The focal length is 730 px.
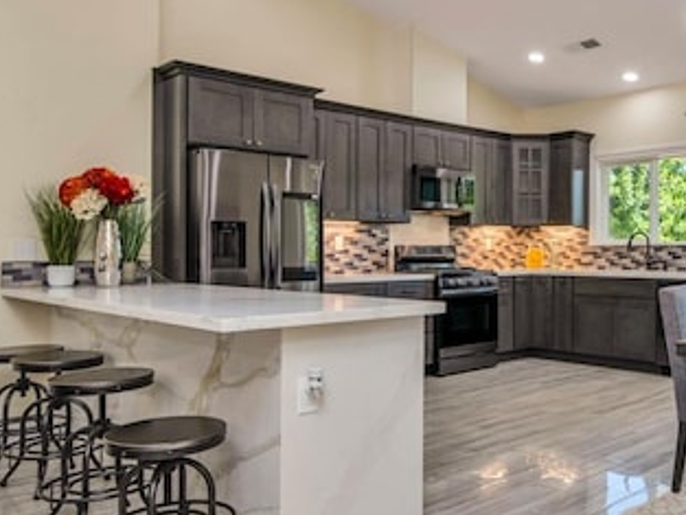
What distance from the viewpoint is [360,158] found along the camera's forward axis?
6541 mm

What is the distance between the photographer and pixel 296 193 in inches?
222

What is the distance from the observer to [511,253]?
7870mm

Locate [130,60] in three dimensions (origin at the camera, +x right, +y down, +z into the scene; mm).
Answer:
(-1310, -1241, 5154)

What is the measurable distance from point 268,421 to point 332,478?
0.31 metres

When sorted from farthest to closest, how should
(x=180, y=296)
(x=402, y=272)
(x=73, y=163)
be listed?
1. (x=402, y=272)
2. (x=73, y=163)
3. (x=180, y=296)

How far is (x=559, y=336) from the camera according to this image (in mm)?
7109

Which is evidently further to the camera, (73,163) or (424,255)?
(424,255)

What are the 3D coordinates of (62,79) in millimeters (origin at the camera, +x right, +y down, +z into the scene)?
(-1618, -1033, 4857)

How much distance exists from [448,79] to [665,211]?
8.17 ft

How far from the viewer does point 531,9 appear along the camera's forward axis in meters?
6.04

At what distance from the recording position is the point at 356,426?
2.61m

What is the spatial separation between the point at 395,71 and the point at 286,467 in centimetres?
521

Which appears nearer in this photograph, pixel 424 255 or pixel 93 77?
pixel 93 77

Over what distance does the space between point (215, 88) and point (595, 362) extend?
4.17 metres

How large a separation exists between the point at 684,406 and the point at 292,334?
187 cm

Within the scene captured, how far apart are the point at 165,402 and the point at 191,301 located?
57 centimetres

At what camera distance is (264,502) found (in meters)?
2.51

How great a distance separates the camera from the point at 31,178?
15.5 ft

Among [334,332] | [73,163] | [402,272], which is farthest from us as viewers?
[402,272]

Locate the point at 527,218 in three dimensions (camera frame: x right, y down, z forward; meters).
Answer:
(1.93, -0.41, 7.51)

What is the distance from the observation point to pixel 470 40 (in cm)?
689

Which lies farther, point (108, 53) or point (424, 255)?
point (424, 255)
